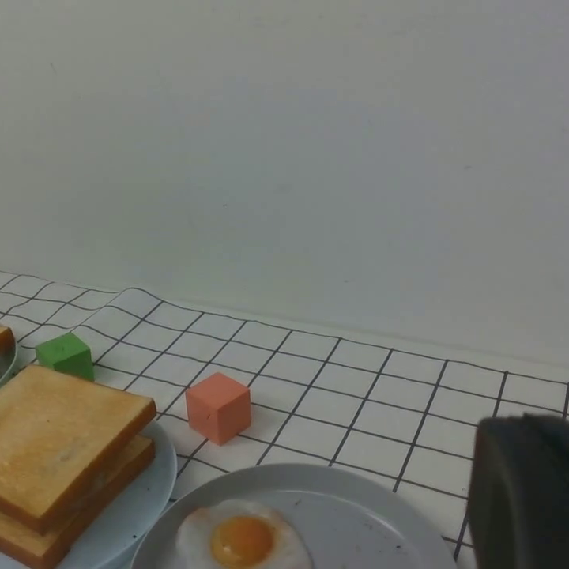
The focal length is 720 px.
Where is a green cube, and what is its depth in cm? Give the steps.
Pixel: (62, 352)
Edges: (39, 345), (90, 359)
Size in pixels = √((90 - 39)² + (359 - 345)²) = 53 px
True size ≈ 4.6 cm
Depth = focal length × true size / size in pixels = 720 × 4.6 / 53 = 62.5 cm
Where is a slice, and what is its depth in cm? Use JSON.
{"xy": [20, 457], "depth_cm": 46.7}
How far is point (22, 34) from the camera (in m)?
0.68
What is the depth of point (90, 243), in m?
0.76
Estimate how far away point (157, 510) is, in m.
0.48
